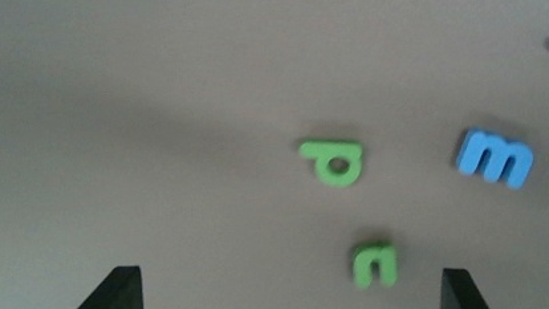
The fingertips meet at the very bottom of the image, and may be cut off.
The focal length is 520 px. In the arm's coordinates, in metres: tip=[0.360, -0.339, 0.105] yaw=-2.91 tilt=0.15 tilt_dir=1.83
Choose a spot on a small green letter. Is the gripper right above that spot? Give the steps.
Small green letter: at (326, 154)
Going straight down, the gripper lands at: (303, 166)
Offset right in the picture ~ 0.012 m
Offset up in the picture ~ 0.009 m
Picture right, in the arm's axes = (cos(yaw), sin(yaw)) = (cos(-2.91), sin(-2.91)) = (-0.973, -0.230)
Picture up, in the arm's axes = (-sin(yaw), cos(yaw)) = (0.230, -0.973)
Move = offset right * picture right + offset up * picture up = 0.012 * (-0.973, -0.230) + 0.009 * (0.230, -0.973) = (-0.010, -0.012) m
New position = tip + move = (0.360, -0.339) + (-0.010, -0.012) = (0.350, -0.351) m
Distance to move = sqrt((-0.010)**2 + (-0.012)**2) = 0.016 m
Lined up (within 0.02 m)? 0.016 < 0.02, so yes
